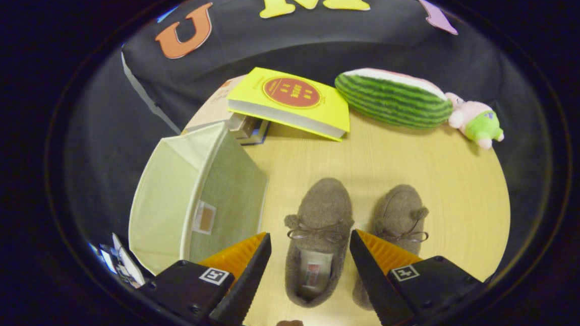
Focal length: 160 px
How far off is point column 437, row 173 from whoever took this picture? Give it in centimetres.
around 23.8 centimeters
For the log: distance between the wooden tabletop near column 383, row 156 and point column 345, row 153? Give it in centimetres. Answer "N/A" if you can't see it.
around 8.3 centimeters
